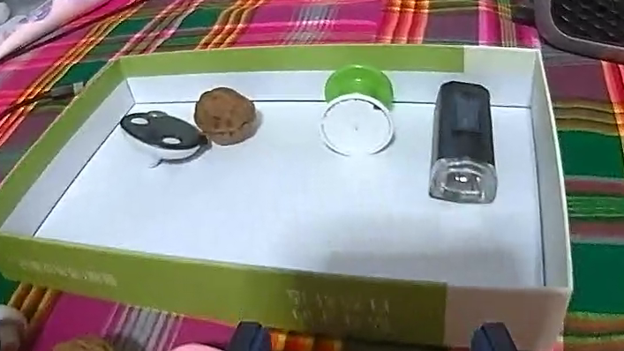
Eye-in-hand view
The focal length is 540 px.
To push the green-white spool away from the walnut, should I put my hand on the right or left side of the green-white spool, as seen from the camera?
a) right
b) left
b) left
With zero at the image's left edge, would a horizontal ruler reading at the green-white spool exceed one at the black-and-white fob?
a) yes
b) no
a) yes
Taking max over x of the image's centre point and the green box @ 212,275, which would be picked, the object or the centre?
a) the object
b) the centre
b) the centre
